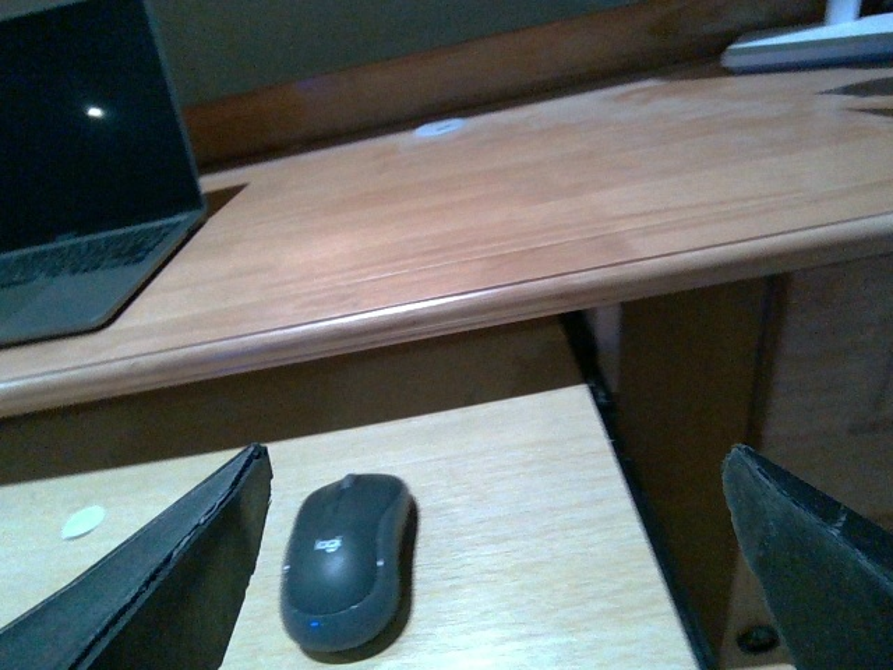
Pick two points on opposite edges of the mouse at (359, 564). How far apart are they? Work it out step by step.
Real size ≈ 5.1 cm
Opposite edges: (287, 553), (400, 571)
Size in pixels = sqrt((400 - 287)^2 + (571 - 553)^2) = 114 px
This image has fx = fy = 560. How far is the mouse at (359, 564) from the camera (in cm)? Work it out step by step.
Depth = focal length * real size / size in pixels = 560 * 5.1 / 114 = 25.1 cm
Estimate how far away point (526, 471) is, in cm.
29.7
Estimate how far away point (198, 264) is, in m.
0.439
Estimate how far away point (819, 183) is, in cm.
33.3
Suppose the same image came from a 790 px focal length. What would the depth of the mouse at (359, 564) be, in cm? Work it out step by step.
Depth = focal length * real size / size in pixels = 790 * 5.1 / 114 = 35.3 cm
